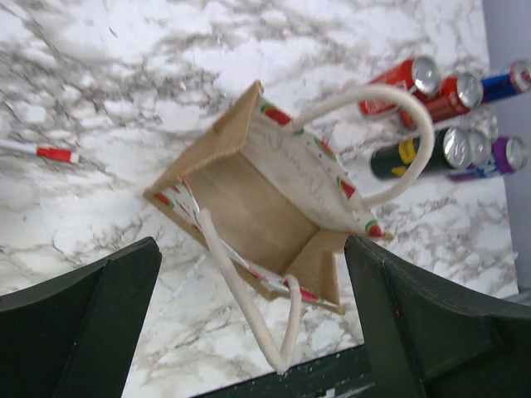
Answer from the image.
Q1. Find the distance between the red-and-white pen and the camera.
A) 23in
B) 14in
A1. B

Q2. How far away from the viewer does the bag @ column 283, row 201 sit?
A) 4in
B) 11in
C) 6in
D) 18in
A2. D

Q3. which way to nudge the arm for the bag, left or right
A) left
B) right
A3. B

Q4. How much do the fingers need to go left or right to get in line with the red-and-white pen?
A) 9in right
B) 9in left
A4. B

